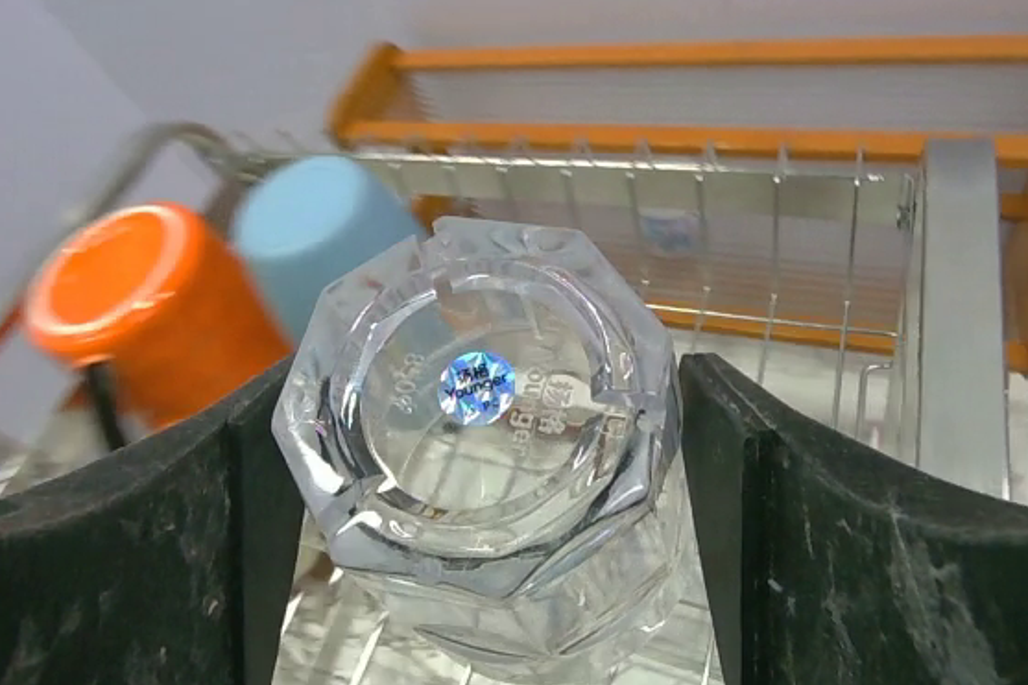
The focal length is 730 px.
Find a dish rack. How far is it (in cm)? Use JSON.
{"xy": [958, 220], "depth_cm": 23.0}
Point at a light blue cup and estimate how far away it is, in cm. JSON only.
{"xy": [322, 215], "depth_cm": 26.3}
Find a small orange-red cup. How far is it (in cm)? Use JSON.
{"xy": [146, 294], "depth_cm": 29.4}
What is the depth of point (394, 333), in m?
0.129
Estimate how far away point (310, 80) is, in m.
0.675
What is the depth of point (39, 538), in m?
0.063
